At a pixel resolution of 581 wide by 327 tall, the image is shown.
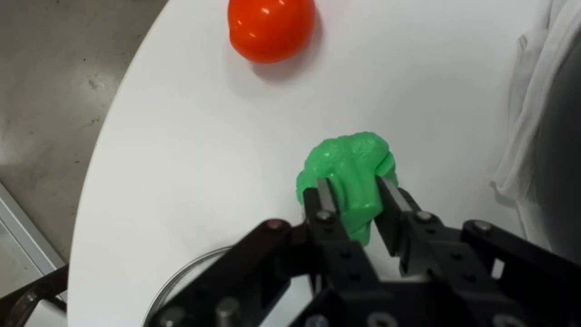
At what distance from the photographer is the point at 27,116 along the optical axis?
1251 mm

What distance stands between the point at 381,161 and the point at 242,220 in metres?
0.129

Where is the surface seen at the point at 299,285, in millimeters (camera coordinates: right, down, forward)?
(7, 93, 253)

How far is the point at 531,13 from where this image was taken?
0.648 feet

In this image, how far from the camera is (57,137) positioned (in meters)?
1.230

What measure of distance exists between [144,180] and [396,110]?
210 millimetres

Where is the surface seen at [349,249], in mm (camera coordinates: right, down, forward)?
(18, 26, 101)

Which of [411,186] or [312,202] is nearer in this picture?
[312,202]

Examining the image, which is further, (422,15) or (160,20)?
(160,20)

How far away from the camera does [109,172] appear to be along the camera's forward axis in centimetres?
29.0

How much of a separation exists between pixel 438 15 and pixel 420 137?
78 mm

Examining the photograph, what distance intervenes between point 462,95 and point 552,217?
0.087m

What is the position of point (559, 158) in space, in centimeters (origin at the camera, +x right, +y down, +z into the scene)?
(15.3, -0.3, 18.9)

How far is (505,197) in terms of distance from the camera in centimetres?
21.0

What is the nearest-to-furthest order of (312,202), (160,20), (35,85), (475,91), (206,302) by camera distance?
(206,302), (312,202), (475,91), (160,20), (35,85)

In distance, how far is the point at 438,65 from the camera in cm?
21.4

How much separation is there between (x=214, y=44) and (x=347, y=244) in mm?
203

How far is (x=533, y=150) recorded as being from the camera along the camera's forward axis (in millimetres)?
184

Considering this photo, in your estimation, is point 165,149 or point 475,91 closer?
point 475,91

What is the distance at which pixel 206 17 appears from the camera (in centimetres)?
25.2

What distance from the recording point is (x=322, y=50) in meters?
0.233

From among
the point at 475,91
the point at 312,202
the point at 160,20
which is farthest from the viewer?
the point at 160,20

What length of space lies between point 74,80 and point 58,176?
36.4 cm
